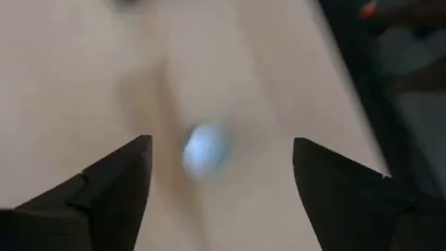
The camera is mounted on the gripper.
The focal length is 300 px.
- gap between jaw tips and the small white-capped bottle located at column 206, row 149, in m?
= 0.021
